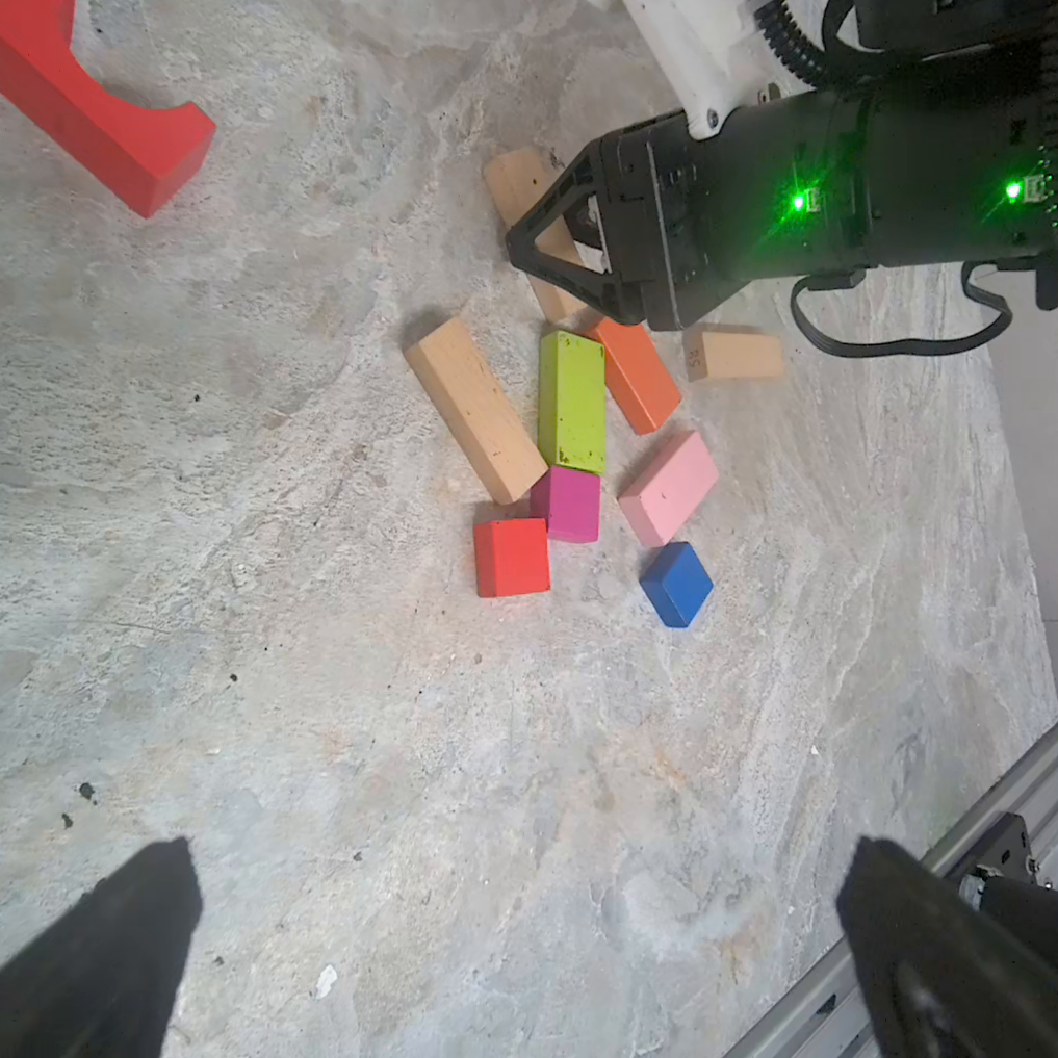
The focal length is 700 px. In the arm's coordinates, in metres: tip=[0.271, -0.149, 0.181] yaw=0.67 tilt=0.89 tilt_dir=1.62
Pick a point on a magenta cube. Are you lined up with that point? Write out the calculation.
Magenta cube: pixel (566, 490)
Going straight down, the gripper lands at: (206, 744)
Gap right in the image ≈ 0.141 m
Gap up in the image ≈ 0.092 m
Image right, in the arm's axes = (cos(yaw), sin(yaw)) = (cos(0.67), sin(0.67)) = (0.784, 0.621)
Image up, in the arm's axes = (-sin(yaw), cos(yaw)) = (-0.621, 0.784)
Move = gap right × image right + gap up × image up = 0.141 × (0.784, 0.621) + 0.092 × (-0.621, 0.784) = (0.053, 0.160) m
Target = tip + move = (0.271, -0.149) + (0.053, 0.160) = (0.324, 0.011) m
Distance to move = √(0.053² + 0.160²) = 0.169 m
Lined up (within 0.02 m)? 0.169 ≥ 0.02, so no
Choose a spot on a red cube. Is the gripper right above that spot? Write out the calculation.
Red cube: pixel (510, 546)
Going straight down, the gripper lands at: (206, 744)
Gap right in the image ≈ 0.111 m
Gap up in the image ≈ 0.066 m
Image right, in the arm's axes = (cos(yaw), sin(yaw)) = (cos(0.67), sin(0.67)) = (0.784, 0.621)
Image up, in the arm's axes = (-sin(yaw), cos(yaw)) = (-0.621, 0.784)
Move = gap right × image right + gap up × image up = 0.111 × (0.784, 0.621) + 0.066 × (-0.621, 0.784) = (0.046, 0.121) m
Target = tip + move = (0.271, -0.149) + (0.046, 0.121) = (0.317, -0.028) m
Distance to move = √(0.046² + 0.121²) = 0.129 m
Lined up (within 0.02 m)? 0.129 ≥ 0.02, so no
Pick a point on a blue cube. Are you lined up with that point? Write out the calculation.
Blue cube: pixel (676, 585)
Going straight down, the gripper lands at: (206, 744)
Gap right in the image ≈ 0.214 m
Gap up in the image ≈ 0.055 m
Image right, in the arm's axes = (cos(yaw), sin(yaw)) = (cos(0.67), sin(0.67)) = (0.784, 0.621)
Image up, in the arm's axes = (-sin(yaw), cos(yaw)) = (-0.621, 0.784)
Move = gap right × image right + gap up × image up = 0.214 × (0.784, 0.621) + 0.055 × (-0.621, 0.784) = (0.134, 0.176) m
Target = tip + move = (0.271, -0.149) + (0.134, 0.176) = (0.405, 0.027) m
Distance to move = √(0.134² + 0.176²) = 0.221 m
Lined up (within 0.02 m)? 0.221 ≥ 0.02, so no
